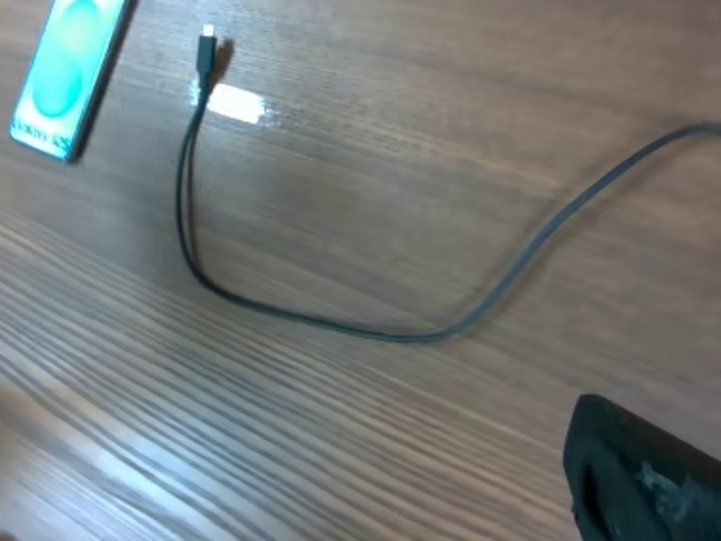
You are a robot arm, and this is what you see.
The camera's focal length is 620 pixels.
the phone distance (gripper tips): 40.5 cm.
